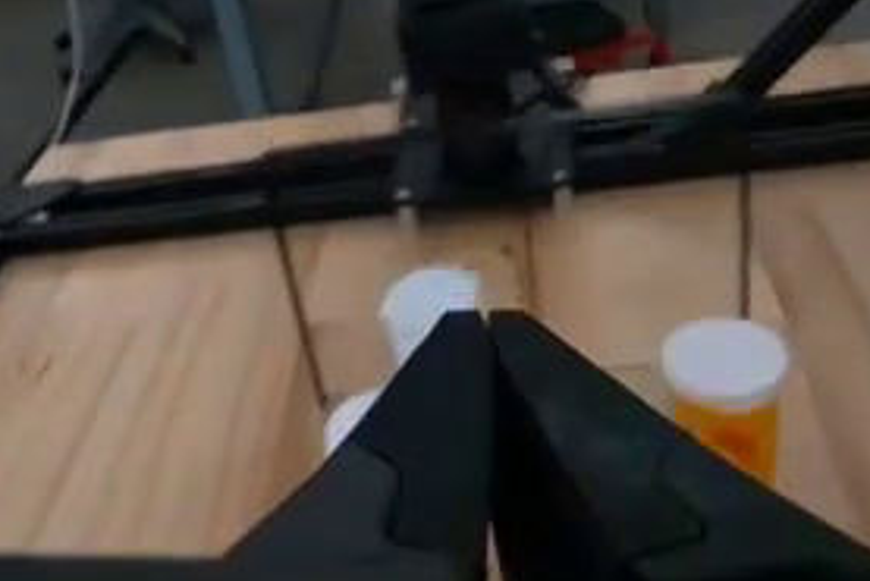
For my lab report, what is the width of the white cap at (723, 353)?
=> 0.044m
